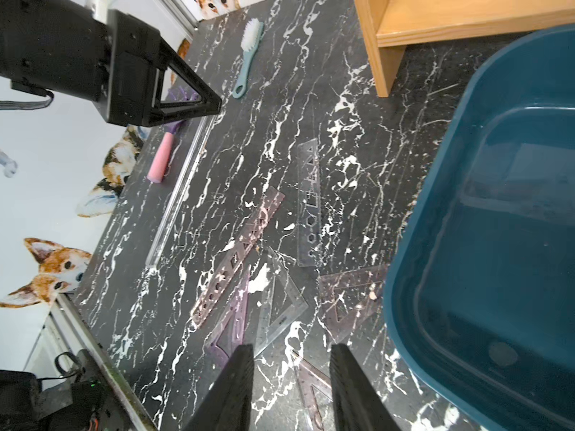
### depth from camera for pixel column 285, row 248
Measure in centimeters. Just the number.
30.4

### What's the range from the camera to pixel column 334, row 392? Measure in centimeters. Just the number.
8.3

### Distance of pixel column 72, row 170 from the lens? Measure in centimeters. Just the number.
56.9

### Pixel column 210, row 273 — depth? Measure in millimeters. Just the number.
356

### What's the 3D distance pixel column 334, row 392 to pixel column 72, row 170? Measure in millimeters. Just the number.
723

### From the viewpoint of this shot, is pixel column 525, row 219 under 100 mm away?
No

